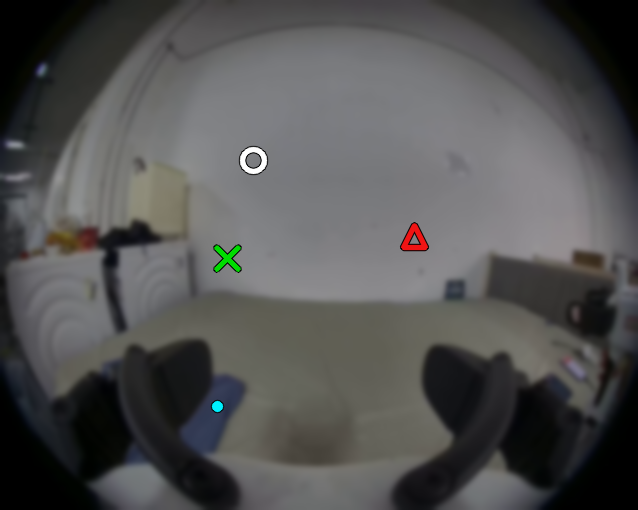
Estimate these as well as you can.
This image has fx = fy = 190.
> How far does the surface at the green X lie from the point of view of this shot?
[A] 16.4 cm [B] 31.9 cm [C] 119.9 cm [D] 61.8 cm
C
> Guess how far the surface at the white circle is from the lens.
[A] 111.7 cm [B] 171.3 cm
A
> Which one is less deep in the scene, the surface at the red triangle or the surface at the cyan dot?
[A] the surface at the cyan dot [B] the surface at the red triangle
A
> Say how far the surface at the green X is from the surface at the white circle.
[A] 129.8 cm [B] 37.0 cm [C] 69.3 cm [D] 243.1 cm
C
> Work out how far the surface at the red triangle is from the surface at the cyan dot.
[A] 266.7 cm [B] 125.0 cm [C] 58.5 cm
B
